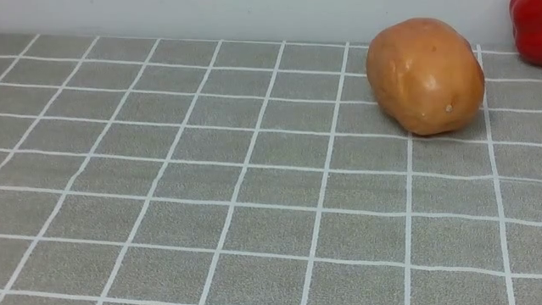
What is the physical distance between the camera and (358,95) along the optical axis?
506mm

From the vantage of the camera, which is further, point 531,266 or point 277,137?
point 277,137

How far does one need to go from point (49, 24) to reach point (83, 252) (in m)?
0.286

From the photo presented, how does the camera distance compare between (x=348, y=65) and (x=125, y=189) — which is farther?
(x=348, y=65)

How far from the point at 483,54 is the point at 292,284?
27.5cm

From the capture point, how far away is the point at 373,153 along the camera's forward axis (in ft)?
1.467

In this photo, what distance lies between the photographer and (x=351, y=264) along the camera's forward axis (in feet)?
1.198

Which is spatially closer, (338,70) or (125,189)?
(125,189)

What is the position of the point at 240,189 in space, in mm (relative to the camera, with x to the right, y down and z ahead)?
(-17, 20, 421)

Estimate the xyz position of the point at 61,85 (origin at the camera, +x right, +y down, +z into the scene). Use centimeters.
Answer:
(-14.3, -4.6, 53.0)

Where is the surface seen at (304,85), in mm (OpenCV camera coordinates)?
(23, -46, 520)

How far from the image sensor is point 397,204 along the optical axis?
0.404m

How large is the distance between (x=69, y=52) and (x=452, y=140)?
0.290m

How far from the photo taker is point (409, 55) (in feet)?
1.452

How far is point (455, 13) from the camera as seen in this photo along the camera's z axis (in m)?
0.570

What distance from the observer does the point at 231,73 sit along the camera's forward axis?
53.7 cm

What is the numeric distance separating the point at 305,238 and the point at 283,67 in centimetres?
18.9

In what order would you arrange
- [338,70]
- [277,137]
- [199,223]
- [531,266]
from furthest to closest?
[338,70] → [277,137] → [199,223] → [531,266]

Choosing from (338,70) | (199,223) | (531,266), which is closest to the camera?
(531,266)

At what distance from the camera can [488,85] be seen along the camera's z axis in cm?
51.1

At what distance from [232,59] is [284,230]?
0.654ft

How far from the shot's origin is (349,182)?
423 mm

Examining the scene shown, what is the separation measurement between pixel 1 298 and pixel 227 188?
0.131 meters
